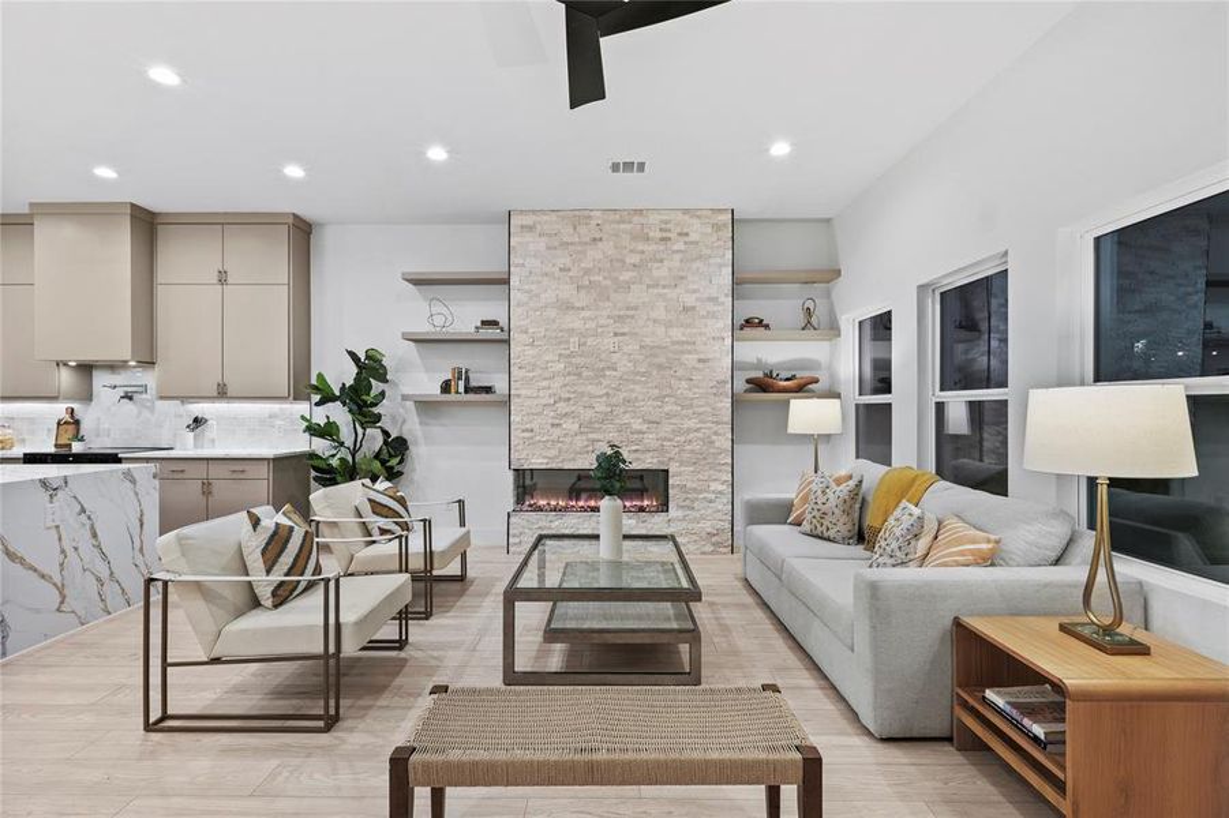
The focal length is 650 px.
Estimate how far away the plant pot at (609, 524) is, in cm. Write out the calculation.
Opposite edges: (611, 495), (610, 560)
True size ≈ 34.7 cm
Size in the image = √((611 - 610)² + (560 - 495)²) = 65 px
Distance from the camera = focal length · true size / size in the image = 650 · 34.7 / 65 = 347.0 cm
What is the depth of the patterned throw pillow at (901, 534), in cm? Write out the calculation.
Opposite edges: (907, 502), (890, 567)
True size ≈ 30.8 cm
Size in the image = √((907 - 890)² + (567 - 502)²) = 67 px
Distance from the camera = focal length · true size / size in the image = 650 · 30.8 / 67 = 298.8 cm
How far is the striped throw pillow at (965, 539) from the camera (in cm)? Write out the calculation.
Opposite edges: (931, 543), (999, 543)
True size ≈ 27.8 cm
Size in the image = 999 - 931 = 68 px
Distance from the camera = focal length · true size / size in the image = 650 · 27.8 / 68 = 265.7 cm
